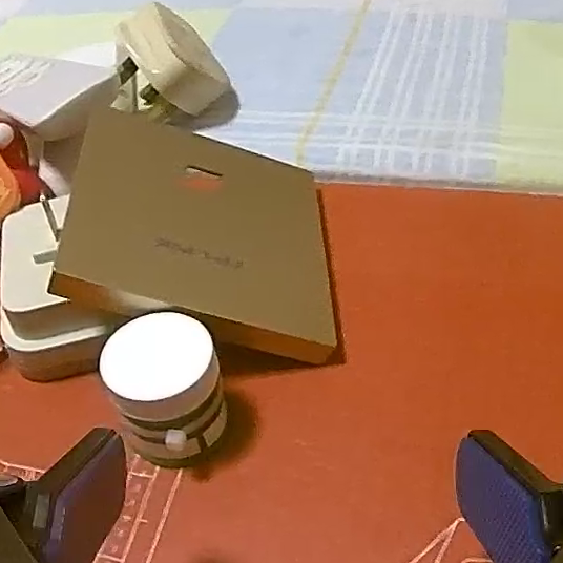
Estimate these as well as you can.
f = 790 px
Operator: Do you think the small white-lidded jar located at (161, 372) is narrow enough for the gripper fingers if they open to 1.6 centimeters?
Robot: no
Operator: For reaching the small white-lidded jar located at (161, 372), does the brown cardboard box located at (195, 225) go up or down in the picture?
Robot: down
